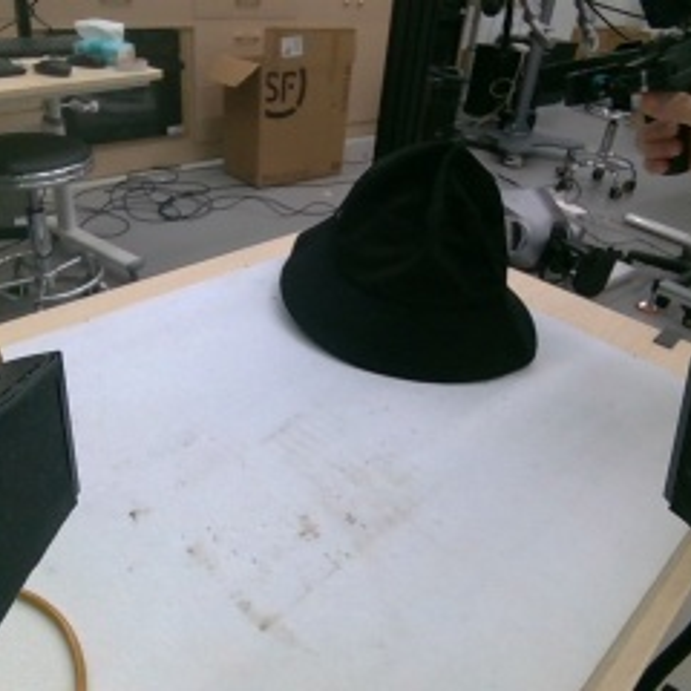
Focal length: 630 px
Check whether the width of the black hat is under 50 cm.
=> Yes
